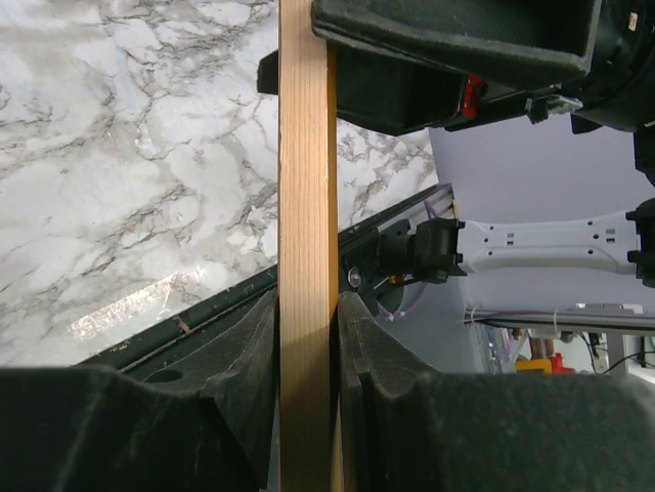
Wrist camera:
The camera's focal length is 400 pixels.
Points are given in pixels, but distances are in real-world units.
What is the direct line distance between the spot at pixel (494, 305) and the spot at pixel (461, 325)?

about 8.7 centimetres

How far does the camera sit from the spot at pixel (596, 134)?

about 67.5 centimetres

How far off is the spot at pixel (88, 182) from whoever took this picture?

about 33.6 centimetres

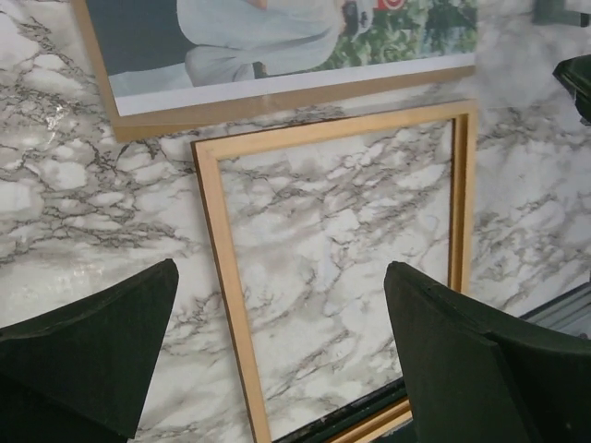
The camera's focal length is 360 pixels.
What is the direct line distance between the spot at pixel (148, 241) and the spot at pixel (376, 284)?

about 27.5 centimetres

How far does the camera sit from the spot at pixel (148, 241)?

about 31.9 centimetres

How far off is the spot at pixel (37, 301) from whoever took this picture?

about 29.2 centimetres

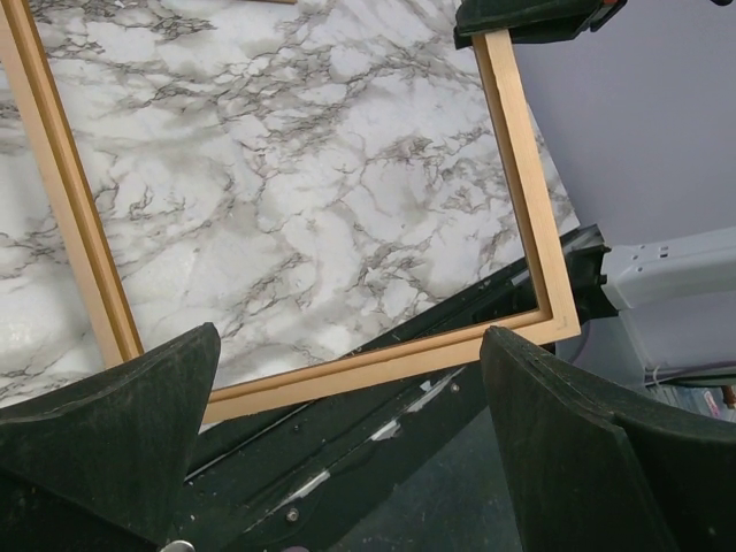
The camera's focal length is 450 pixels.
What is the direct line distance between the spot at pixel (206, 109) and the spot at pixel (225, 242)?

about 13.9 centimetres

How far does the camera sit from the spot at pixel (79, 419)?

about 7.7 centimetres

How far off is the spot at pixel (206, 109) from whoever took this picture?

about 45.1 centimetres

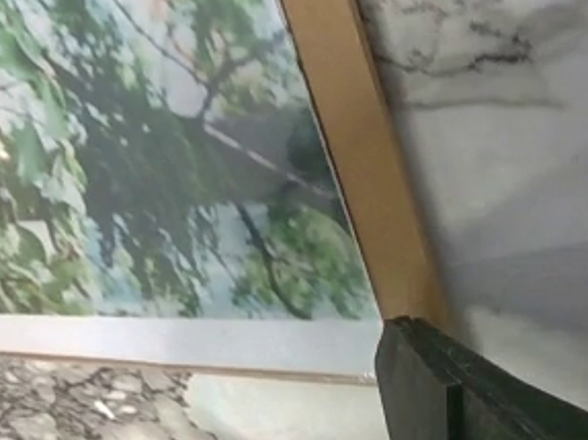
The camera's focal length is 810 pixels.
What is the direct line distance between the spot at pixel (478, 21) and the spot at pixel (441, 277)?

about 4.8 centimetres

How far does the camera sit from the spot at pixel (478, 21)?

about 12.7 centimetres

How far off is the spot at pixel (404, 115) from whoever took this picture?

about 14.1 centimetres

